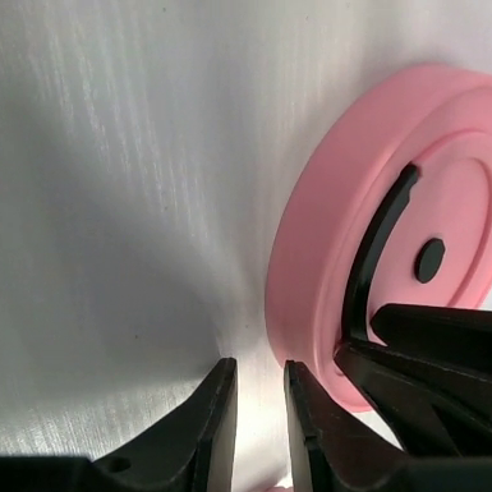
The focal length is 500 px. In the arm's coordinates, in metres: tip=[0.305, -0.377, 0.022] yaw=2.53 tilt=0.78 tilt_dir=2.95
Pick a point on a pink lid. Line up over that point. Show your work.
Pink lid: pixel (454, 122)
Spot straight below the gripper: (243, 358)
Offset right in the image ≈ 0.065 m
Offset up in the image ≈ 0.066 m
Image right, in the arm's axes = (cos(yaw), sin(yaw)) = (cos(2.53), sin(2.53)) = (-0.819, 0.574)
Image up, in the arm's axes = (-sin(yaw), cos(yaw)) = (-0.574, -0.819)
Move = offset right · image right + offset up · image up = 0.065 · (-0.819, 0.574) + 0.066 · (-0.574, -0.819) = (-0.091, -0.017) m
New position = tip + move = (0.305, -0.377) + (-0.091, -0.017) = (0.214, -0.394) m
Length of the move = √((-0.091)² + (-0.017)²) = 0.093 m
Lined up before moving (within 0.02 m)? 0.093 ≥ 0.02, so no
